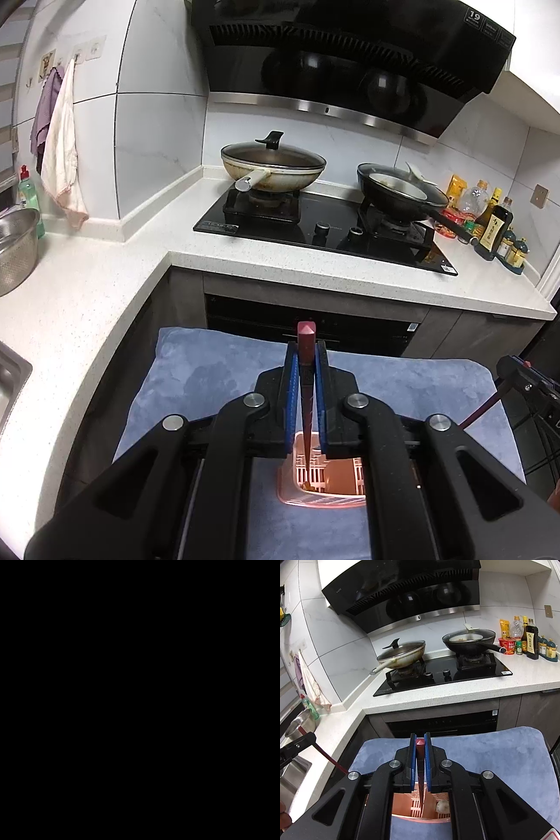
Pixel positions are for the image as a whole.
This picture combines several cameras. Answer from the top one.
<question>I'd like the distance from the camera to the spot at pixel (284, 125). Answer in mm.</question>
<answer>893 mm</answer>
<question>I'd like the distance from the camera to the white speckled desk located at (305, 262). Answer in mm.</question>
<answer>600 mm</answer>
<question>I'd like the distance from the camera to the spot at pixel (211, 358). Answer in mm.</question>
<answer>426 mm</answer>
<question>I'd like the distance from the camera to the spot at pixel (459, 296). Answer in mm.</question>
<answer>577 mm</answer>
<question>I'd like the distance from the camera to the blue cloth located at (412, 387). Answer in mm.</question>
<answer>412 mm</answer>
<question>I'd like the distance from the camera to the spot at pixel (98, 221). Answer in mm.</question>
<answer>537 mm</answer>
